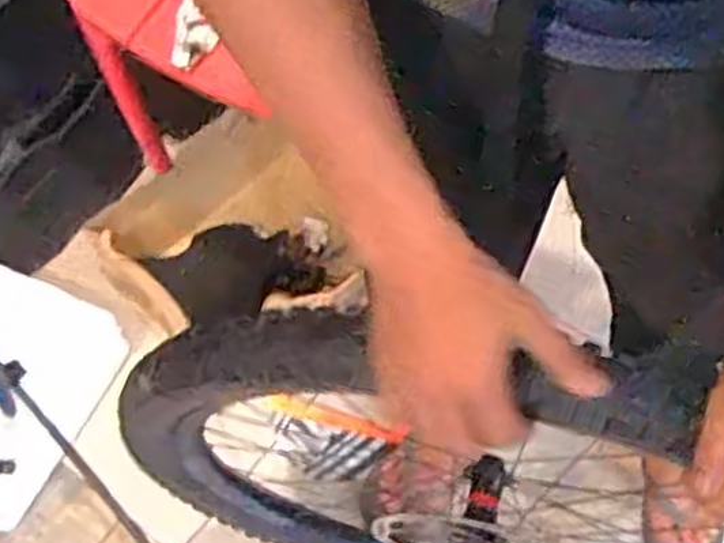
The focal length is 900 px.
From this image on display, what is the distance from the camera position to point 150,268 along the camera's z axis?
138.4 cm

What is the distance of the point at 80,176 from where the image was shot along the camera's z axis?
1.425 meters

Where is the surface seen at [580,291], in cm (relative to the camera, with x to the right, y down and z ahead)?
(31.6, 3.0, 125.9)

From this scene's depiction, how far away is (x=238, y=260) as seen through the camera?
141.4cm

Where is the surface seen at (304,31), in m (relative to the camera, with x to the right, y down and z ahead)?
(-0.025, -0.115, 0.467)

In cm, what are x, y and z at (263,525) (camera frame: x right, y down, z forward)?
(-10.9, 29.2, 101.8)

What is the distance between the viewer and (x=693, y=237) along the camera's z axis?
63.7cm

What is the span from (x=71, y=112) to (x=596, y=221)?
87.6 cm

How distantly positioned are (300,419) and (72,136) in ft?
1.703

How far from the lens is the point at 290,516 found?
1003mm

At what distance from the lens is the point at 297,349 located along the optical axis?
25.37 inches

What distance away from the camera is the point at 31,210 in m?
1.387

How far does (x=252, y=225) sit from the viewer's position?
4.728 feet

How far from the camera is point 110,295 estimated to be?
1.517 metres
